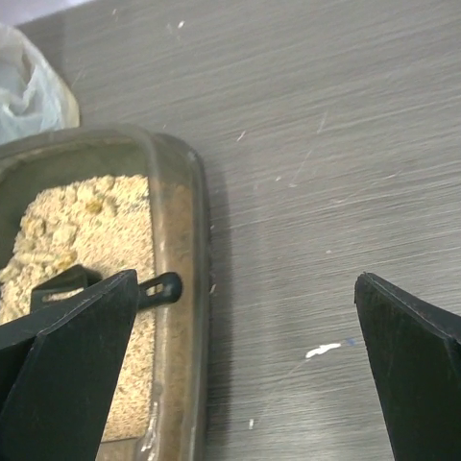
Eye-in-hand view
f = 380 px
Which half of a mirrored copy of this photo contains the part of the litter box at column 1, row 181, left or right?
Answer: Right
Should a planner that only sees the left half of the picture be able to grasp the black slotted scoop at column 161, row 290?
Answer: Yes
